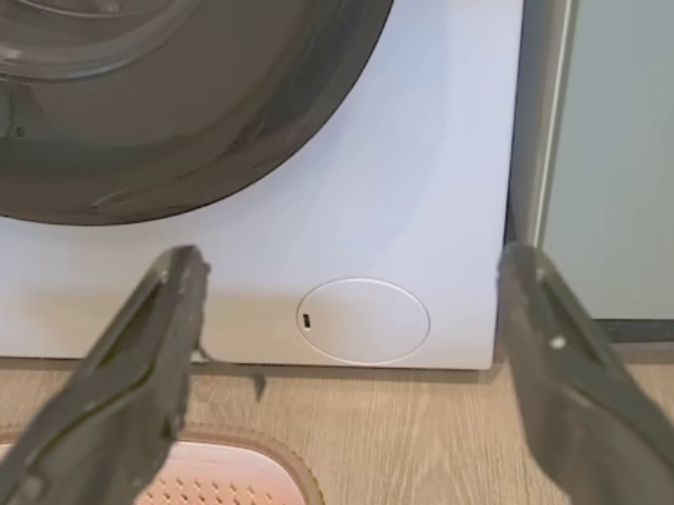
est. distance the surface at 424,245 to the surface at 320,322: 12.5 centimeters
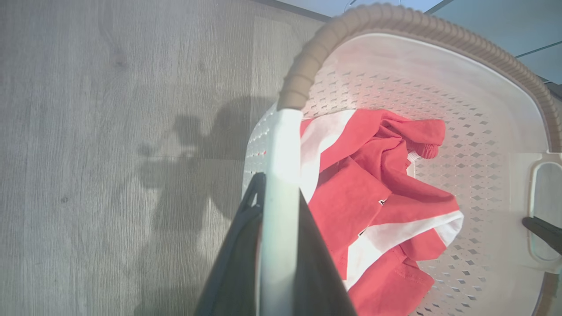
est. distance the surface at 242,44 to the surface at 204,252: 42.0 centimeters
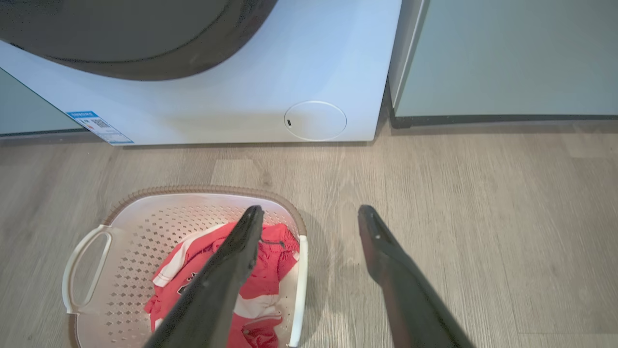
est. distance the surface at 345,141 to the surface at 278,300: 30.8 centimeters
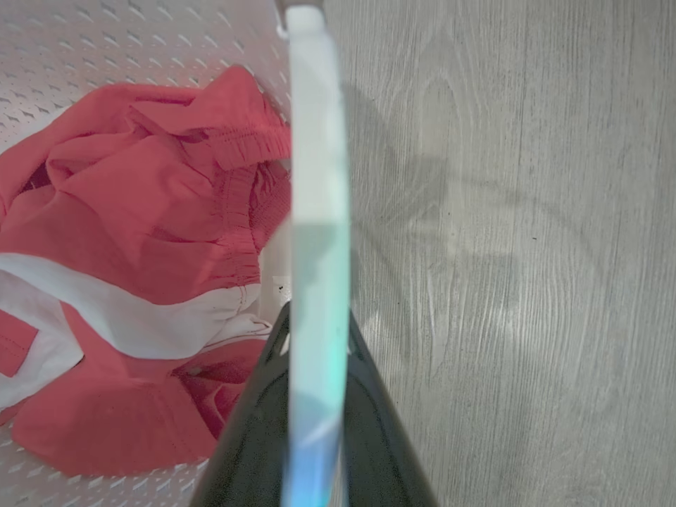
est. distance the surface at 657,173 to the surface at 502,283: 15.4 centimeters
